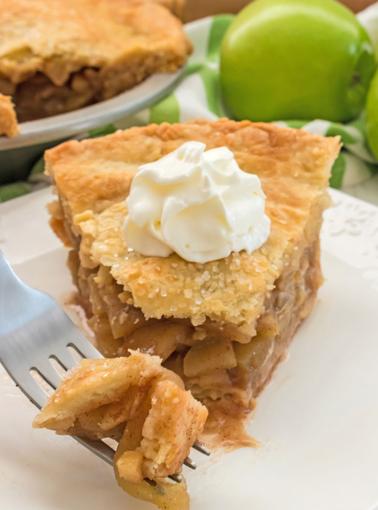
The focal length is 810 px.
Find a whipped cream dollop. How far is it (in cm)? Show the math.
Location: (196, 206)
Edges: (127, 206), (264, 205)
Span in pixels = sqrt((264 - 127)**2 + (206 - 205)**2) = 137 px
Physical span ~ 4.4 cm
Distance from the camera = focal length * physical span / span in pixels = 810 * 4.4 / 137 = 26.0 cm
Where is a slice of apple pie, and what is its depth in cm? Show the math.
Location: (180, 292)
Edges: (64, 143), (292, 335)
Span in pixels = sqrt((292 - 64)**2 + (335 - 143)**2) = 298 px
Physical span ~ 10.1 cm
Distance from the camera = focal length * physical span / span in pixels = 810 * 10.1 / 298 = 27.5 cm
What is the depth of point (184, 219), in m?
0.26
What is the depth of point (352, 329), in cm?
29.1
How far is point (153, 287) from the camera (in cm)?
25.6
